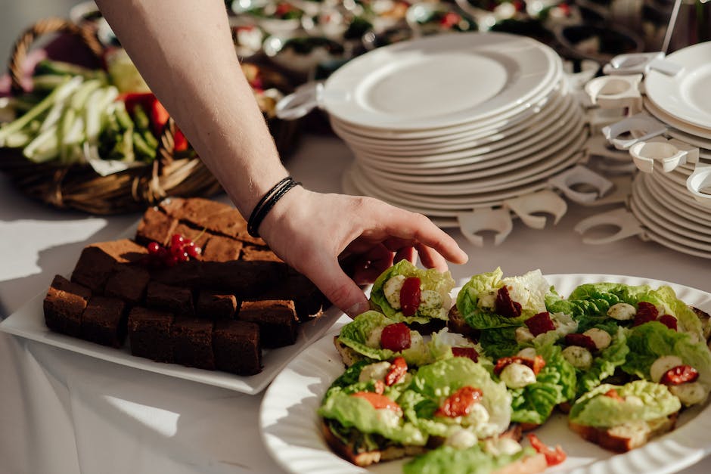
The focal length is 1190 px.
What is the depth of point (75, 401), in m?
1.004
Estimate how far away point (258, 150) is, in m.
1.059
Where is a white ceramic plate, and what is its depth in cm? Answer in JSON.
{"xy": [439, 80], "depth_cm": 125.4}
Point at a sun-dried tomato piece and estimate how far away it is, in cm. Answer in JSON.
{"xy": [460, 402], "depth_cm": 86.5}
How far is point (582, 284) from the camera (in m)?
0.989
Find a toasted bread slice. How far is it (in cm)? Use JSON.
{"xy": [626, 433], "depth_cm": 84.5}
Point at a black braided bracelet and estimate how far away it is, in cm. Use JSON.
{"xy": [268, 204], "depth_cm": 104.1}
